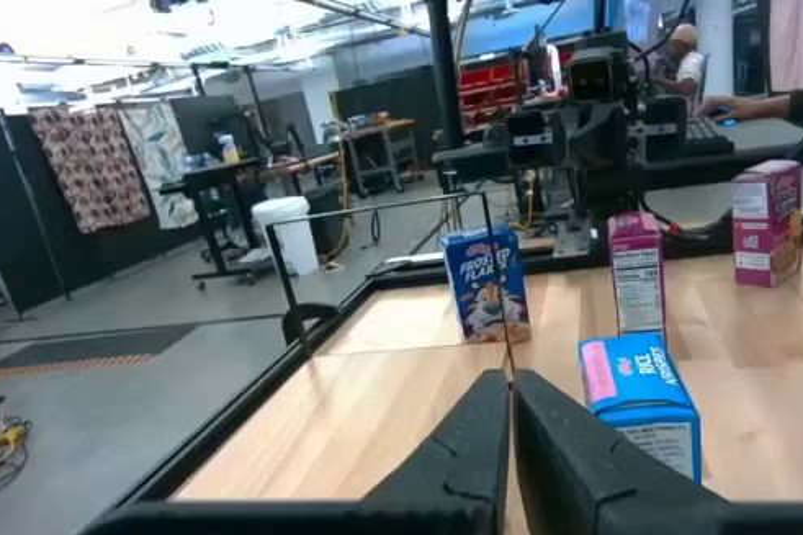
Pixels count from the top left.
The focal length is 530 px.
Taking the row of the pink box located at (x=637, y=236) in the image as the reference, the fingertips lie below it.
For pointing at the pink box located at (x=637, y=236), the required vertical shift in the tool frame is down.
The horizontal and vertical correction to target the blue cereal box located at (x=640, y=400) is 6.1 cm to the right and 5.4 cm down.
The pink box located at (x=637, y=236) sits 35.9 cm from the gripper's fingertips.
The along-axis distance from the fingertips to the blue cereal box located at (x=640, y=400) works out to 8.9 cm.
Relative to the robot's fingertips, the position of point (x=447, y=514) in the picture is lower.
